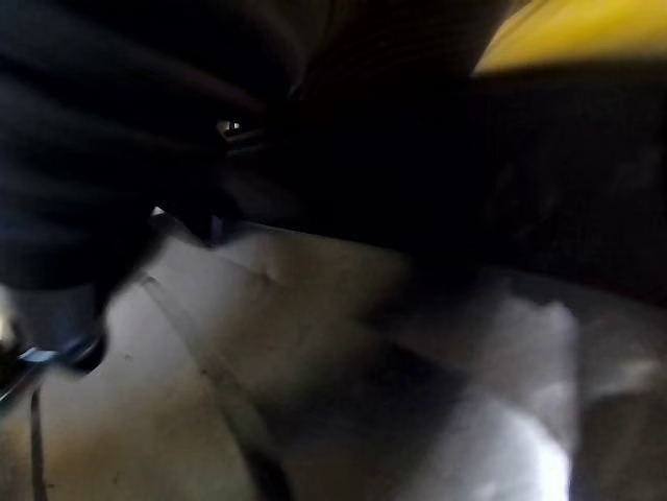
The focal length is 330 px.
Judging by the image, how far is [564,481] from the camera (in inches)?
2.57

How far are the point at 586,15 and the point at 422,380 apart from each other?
0.331 feet

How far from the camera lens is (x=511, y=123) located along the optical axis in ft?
0.284

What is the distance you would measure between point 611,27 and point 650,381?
7.7cm

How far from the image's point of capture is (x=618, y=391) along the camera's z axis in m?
0.070

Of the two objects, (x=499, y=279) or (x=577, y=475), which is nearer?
(x=577, y=475)

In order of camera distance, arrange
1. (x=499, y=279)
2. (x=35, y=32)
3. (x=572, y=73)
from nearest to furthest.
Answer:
(x=35, y=32) → (x=572, y=73) → (x=499, y=279)

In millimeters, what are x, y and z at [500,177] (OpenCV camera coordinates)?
(52, -25, 93)

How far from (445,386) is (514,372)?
0.057 feet

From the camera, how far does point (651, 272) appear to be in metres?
0.072

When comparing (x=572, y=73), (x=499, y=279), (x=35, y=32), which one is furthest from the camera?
(x=499, y=279)

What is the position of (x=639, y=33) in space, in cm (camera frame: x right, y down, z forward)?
(6.8, -4.9, 6.7)

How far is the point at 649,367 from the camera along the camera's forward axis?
0.226 feet

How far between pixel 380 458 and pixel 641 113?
0.099 m

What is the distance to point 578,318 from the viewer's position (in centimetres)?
8.4

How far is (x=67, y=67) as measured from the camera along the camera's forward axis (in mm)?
52

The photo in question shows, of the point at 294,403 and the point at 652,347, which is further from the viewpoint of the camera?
the point at 294,403

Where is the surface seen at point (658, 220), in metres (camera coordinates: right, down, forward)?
(0.072, -0.010, 0.069)

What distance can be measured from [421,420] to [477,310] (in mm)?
36

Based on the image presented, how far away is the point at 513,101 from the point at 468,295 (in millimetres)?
54

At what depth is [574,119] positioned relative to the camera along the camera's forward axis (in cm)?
7.6

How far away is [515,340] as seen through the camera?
89mm

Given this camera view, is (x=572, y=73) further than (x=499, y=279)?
No
